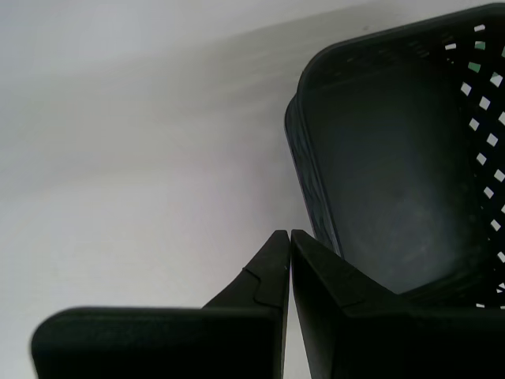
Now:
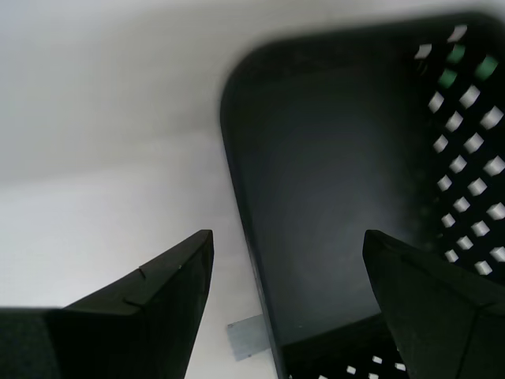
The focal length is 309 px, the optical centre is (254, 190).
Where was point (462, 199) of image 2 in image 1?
[497, 172]
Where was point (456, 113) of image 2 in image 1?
[483, 98]
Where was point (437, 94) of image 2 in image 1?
[464, 84]
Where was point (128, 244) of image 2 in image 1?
[217, 227]
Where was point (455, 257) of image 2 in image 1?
[497, 226]
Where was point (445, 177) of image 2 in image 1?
[479, 154]
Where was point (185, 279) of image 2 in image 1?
on the gripper
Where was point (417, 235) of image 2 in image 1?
[459, 209]
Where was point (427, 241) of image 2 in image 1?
[469, 213]
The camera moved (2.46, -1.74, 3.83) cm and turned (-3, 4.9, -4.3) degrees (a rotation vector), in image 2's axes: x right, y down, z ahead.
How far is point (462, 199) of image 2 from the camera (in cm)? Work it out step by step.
In image 1: (497, 172)
Lens distortion: small
Corrected for the turn = (497, 172) rotated by (3, -4.9, 4.3) degrees = (459, 174)
Shift in y = 174 − 199 = -25 px
Pixels from centre = 174 − 190 = -16 px
Depth = (focal length × move down − pixels from centre × move ahead) / shift = (309 × (-1.74) − (-16) × 3.83) / (-25) = (-537.66 − (-61.28)) / (-25) = -476.38 / (-25) = 19.1 cm
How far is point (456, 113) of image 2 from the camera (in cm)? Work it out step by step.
In image 1: (483, 98)
Lens distortion: small
Corrected for the turn = (483, 98) rotated by (3, -4.9, 4.3) degrees = (454, 102)
Shift in y = 102 − 113 = -11 px
Pixels from centre = 102 − 190 = -88 px
Depth = (focal length × move down − pixels from centre × move ahead) / shift = (309 × (-1.74) − (-88) × 3.83) / (-11) = (-537.66 − (-337.04)) / (-11) = -200.62 / (-11) = 18.2 cm
